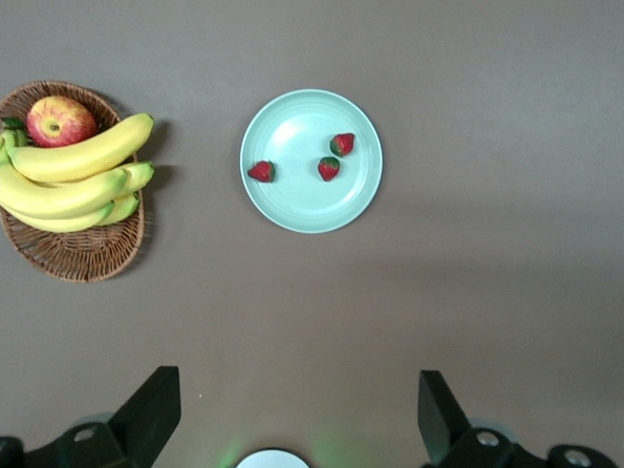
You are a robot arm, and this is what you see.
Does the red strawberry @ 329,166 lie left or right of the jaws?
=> right
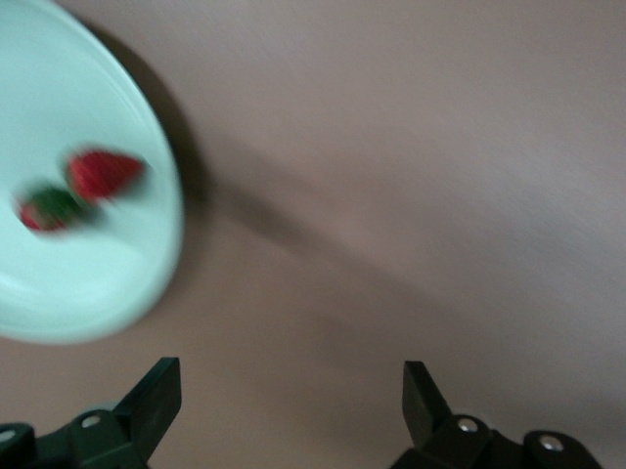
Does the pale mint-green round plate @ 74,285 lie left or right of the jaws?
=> left
